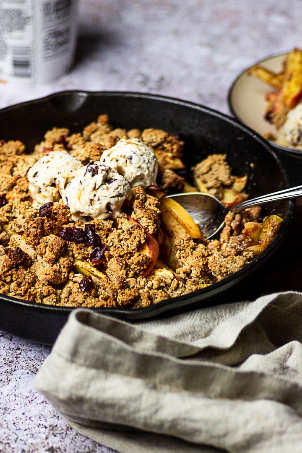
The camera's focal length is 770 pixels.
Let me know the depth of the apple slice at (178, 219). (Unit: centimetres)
58.7 centimetres.
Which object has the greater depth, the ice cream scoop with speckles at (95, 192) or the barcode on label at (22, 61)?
The barcode on label.
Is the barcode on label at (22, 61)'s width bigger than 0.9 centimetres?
Yep.
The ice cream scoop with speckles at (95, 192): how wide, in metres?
0.049 metres.
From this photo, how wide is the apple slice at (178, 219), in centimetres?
2.1 centimetres.
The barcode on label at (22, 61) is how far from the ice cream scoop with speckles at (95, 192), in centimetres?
31.6 centimetres.
